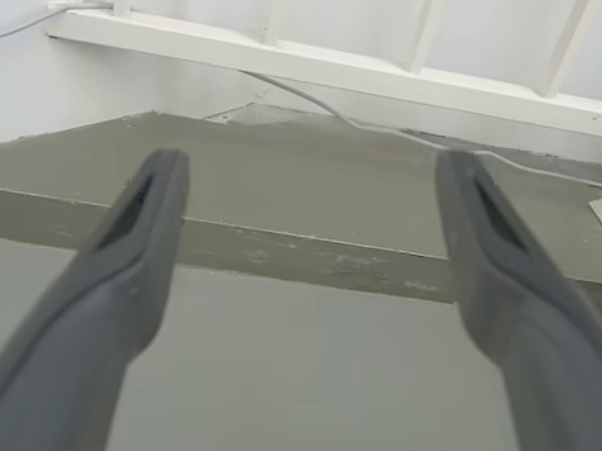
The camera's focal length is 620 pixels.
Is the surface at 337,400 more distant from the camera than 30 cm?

yes

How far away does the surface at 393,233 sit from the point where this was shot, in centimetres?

82.9 cm

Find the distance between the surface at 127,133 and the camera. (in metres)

0.884 m

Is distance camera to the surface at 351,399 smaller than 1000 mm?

yes

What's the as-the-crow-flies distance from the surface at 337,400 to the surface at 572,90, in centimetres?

69.1 cm

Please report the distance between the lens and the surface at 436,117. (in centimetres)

107.6 cm

